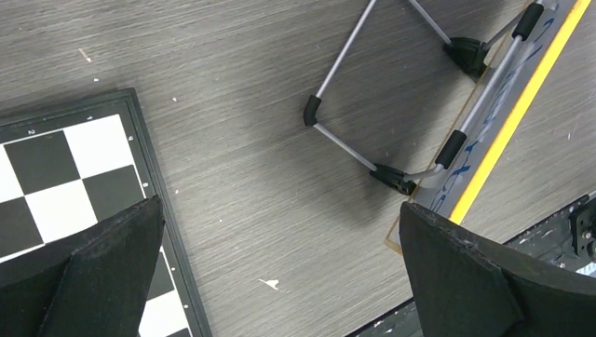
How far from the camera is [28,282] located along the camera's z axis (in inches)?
2.85

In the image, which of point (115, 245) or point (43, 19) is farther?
point (43, 19)

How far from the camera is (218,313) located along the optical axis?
359mm

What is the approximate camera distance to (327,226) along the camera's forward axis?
0.39 m

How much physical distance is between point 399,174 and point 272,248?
0.14m

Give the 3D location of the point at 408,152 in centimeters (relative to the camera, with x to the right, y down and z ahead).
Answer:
(11.2, -1.7, 41.2)

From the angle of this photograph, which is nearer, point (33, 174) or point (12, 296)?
point (12, 296)

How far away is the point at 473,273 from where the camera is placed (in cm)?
9.3

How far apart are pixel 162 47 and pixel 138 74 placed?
0.086ft

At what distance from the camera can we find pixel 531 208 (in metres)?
0.52

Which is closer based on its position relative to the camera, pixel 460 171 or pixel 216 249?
pixel 460 171

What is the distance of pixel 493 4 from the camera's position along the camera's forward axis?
419 mm

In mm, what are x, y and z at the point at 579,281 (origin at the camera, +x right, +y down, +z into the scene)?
(51, 21, 75)

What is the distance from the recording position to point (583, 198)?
56.1 cm

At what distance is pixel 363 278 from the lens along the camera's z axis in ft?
1.39

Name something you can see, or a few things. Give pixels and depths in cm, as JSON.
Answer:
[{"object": "yellow strip", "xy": [537, 75], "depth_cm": 19.9}]

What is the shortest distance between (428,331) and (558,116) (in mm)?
488

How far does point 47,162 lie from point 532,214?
0.54m
